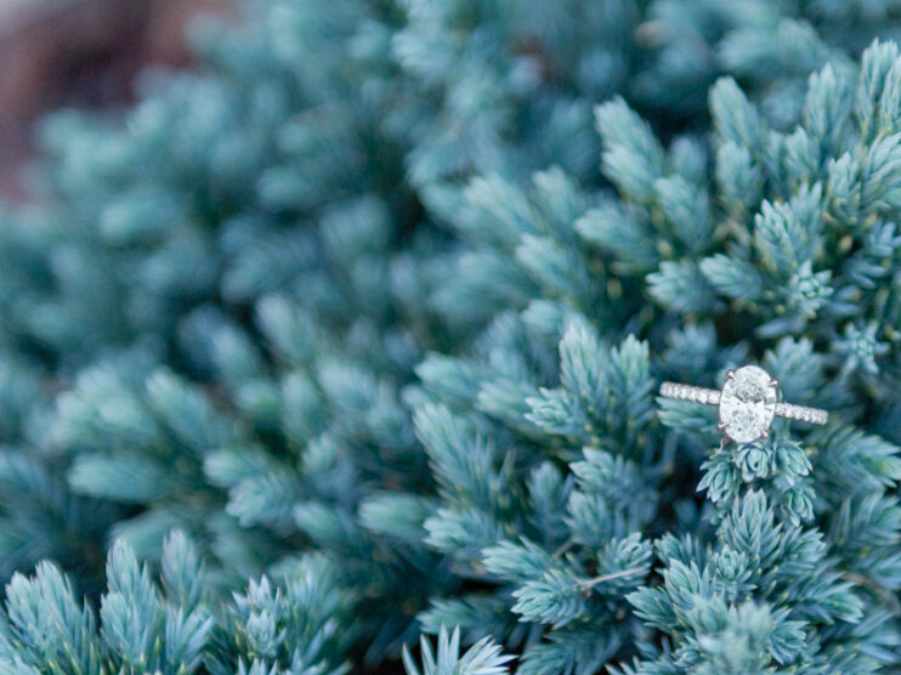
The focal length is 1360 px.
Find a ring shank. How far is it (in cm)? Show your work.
Position in the image: (717, 401)
Endpoints: (661, 387), (828, 418)
Size in the image = √((828 - 661)² + (418 - 387)²) = 170 px
True size ≈ 1.9 cm
Depth = focal length · true size / size in the image = 1360 · 1.9 / 170 = 15.2 cm
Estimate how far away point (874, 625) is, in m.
0.152
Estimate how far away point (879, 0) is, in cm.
18.3
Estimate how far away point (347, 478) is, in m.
0.175
